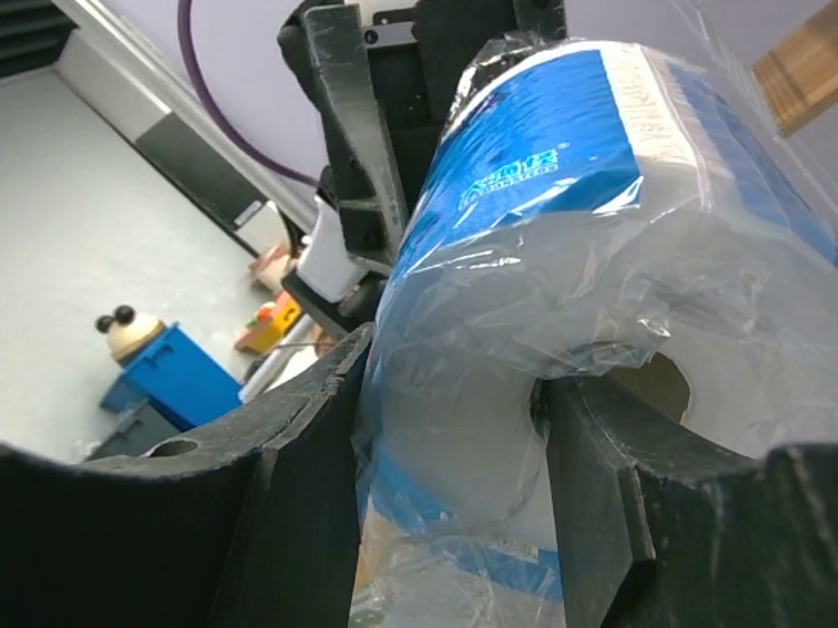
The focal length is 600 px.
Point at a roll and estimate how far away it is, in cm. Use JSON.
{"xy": [605, 224], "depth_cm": 9.5}
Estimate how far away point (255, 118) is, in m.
0.794
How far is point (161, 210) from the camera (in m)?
2.897
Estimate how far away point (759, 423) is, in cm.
11.1
